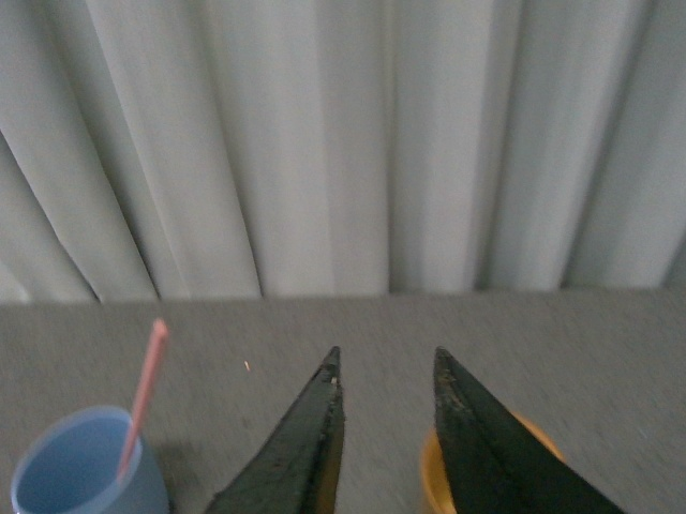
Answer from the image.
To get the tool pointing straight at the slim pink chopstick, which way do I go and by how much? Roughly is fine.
Adjust 13 centimeters left and 14 centimeters down.
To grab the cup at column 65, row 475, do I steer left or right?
Going by the photo, left.
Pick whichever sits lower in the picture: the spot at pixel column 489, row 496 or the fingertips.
The spot at pixel column 489, row 496 is lower in the picture.
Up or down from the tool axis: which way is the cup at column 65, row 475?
It's down in the gripper's frame.
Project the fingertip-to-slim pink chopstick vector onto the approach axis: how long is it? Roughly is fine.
Approximately 11 centimeters.
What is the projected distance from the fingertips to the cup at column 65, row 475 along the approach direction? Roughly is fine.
About 11 centimeters.
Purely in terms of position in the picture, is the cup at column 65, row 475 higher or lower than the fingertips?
The cup at column 65, row 475 is lower in the picture.
